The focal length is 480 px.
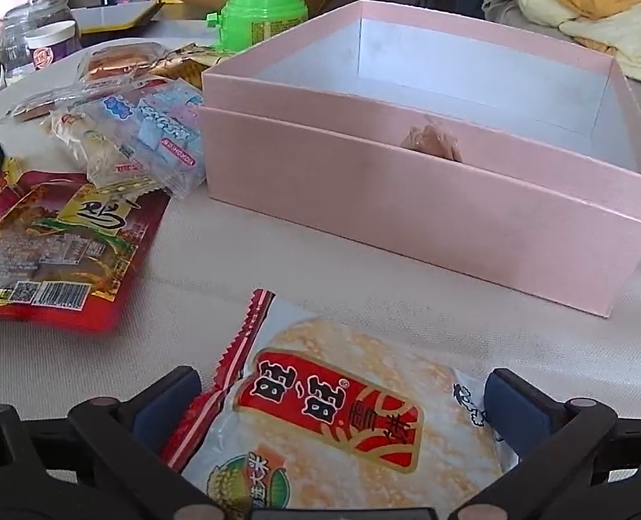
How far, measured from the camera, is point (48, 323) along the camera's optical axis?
0.15m

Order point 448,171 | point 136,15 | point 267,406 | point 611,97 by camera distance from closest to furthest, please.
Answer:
point 267,406
point 448,171
point 611,97
point 136,15

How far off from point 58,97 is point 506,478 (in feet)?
1.29

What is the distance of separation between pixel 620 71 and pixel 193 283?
0.28m

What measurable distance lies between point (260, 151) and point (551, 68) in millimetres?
231

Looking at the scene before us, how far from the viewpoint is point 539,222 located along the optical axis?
16.8cm

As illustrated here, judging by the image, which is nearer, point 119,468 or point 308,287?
point 119,468

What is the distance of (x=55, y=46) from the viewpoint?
56.3 cm

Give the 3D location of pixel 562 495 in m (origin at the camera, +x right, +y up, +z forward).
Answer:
(0.037, -0.037, 0.062)

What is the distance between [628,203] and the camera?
14.8 cm

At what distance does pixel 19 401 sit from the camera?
0.471 feet

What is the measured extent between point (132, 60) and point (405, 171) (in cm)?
29.9

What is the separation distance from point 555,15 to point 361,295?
1066 mm

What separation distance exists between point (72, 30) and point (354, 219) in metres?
0.62

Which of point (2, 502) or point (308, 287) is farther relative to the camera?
point (308, 287)

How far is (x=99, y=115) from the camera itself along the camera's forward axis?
0.25 m

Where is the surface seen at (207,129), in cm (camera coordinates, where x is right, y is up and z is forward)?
(-5.2, 6.0, 21.2)

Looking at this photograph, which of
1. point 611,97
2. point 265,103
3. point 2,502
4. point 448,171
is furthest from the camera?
point 611,97

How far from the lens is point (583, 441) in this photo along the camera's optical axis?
7.1cm

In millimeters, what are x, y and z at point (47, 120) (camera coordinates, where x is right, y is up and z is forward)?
(-210, 107, 316)

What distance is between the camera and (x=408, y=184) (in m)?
0.18

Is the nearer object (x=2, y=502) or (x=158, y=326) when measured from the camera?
(x=2, y=502)

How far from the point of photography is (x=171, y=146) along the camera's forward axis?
236 millimetres
